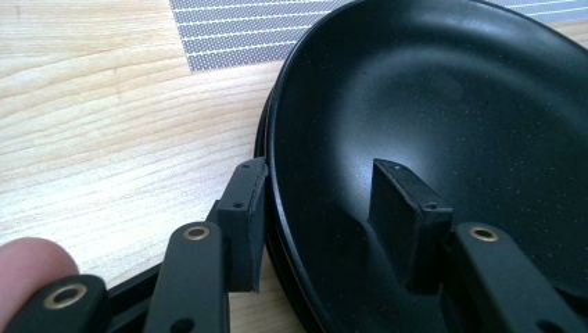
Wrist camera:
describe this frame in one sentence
A dark two-jaw gripper straddles the edge of stacked round black dishes on a light wood surface, with a patterned grey mat behind and a fingertip at the left edge.
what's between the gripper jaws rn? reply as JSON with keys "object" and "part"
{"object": "black round dish", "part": "rim"}
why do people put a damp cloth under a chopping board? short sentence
It stops the board from sliding around while you cut.
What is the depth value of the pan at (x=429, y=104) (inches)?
approx. 6 inches
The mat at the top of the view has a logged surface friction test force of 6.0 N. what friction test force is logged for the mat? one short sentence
The logged friction test force for the mat is 6.0 N.
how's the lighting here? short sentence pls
It's brightly lit, with a soft pale glare on the shiny black surface.
